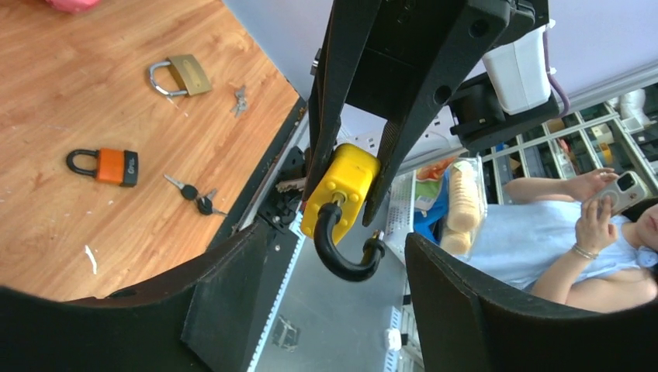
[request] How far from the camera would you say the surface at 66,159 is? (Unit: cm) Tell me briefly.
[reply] Around 38.3 centimeters.
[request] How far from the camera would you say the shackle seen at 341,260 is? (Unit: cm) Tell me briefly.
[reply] Around 13.3 centimeters.
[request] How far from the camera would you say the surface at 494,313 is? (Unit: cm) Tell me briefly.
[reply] Around 6.3 centimeters.
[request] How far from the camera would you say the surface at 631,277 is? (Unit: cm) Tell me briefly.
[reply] Around 99.0 centimeters.
